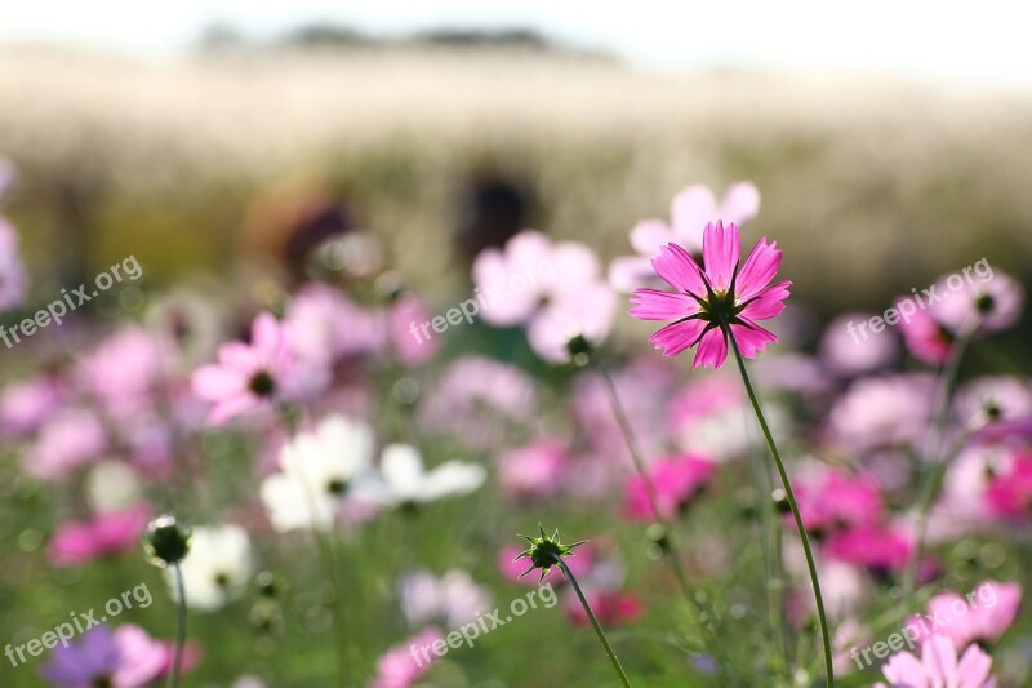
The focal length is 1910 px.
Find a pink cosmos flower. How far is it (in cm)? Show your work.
Location: (714, 297)
Edge pixels: (649, 337), (779, 263)
Size in pixels = √((779 - 649)² + (337 - 263)²) = 150 px
Actual size ≈ 6.7 cm
Distance from the camera = focal length · actual size / size in pixels = 1910 · 6.7 / 150 = 85.3 cm
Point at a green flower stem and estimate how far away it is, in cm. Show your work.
Location: (791, 504)
Edge pixels: (724, 323), (832, 687)
Size in pixels = √((832 - 724)² + (687 - 323)²) = 380 px
Actual size ≈ 15.8 cm
Distance from the camera = focal length · actual size / size in pixels = 1910 · 15.8 / 380 = 79.4 cm
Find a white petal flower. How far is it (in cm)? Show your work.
Location: (419, 479)
Edge pixels: (368, 485), (486, 476)
Size in pixels = √((486 - 368)² + (485 - 476)²) = 118 px
Actual size ≈ 7.9 cm
Distance from the camera = focal length · actual size / size in pixels = 1910 · 7.9 / 118 = 127.9 cm
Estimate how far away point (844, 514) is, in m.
1.213
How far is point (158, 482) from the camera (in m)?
1.673
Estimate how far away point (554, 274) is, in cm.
131.6
